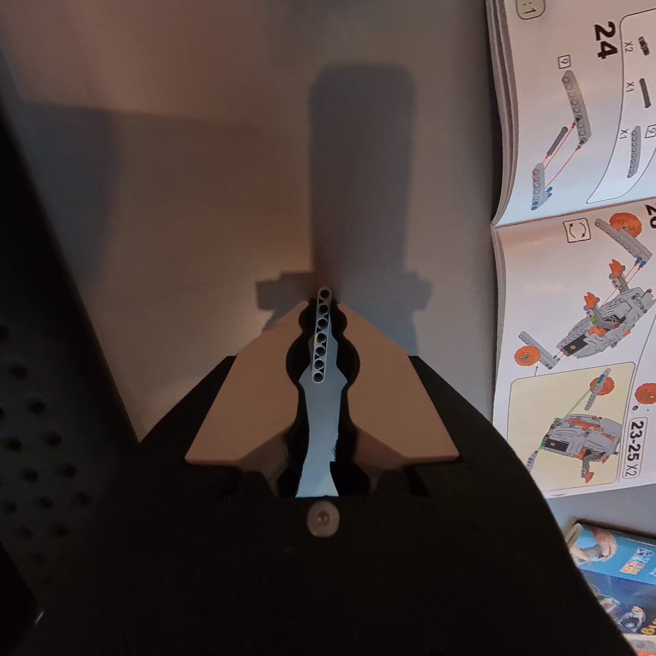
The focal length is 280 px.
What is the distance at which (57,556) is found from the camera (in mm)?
179

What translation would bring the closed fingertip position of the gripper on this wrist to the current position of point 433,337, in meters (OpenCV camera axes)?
(0.063, 0.019, 0.007)

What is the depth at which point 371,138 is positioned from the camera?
0.436 feet

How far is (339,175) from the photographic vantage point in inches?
5.40

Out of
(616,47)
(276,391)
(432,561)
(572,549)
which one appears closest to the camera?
(432,561)

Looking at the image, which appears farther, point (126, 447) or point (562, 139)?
point (126, 447)

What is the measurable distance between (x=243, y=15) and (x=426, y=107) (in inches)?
3.54

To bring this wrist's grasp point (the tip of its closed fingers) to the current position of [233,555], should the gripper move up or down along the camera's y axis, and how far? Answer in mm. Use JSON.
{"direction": "down", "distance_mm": 51}

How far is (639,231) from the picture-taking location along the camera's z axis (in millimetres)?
136

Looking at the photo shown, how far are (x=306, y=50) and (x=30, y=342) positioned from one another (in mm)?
195

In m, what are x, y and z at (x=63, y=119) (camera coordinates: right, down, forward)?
(-0.126, -0.099, 0.131)

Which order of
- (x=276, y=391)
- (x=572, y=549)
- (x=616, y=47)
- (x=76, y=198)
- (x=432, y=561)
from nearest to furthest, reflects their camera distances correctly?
(x=432, y=561) → (x=276, y=391) → (x=616, y=47) → (x=76, y=198) → (x=572, y=549)

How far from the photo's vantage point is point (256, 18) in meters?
0.120

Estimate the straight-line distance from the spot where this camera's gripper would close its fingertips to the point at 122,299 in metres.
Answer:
0.114

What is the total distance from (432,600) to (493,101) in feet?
0.595

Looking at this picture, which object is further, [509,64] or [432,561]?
[509,64]

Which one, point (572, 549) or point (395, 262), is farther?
point (572, 549)

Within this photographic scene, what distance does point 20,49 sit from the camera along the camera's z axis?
123 millimetres

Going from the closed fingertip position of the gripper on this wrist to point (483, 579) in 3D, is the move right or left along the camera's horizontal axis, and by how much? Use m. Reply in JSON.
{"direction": "right", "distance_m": 0.026}

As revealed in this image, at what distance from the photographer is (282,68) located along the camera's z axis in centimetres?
12.5

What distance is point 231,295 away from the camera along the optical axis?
154mm

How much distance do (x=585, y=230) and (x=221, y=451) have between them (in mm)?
186

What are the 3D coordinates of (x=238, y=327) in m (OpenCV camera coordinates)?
(-0.052, 0.000, 0.159)

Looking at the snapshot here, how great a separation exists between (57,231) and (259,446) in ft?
0.549

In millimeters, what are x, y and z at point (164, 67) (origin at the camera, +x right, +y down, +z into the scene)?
(-75, -118, 125)

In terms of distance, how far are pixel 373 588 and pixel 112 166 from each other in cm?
19.0

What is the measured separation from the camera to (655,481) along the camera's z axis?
0.609 ft
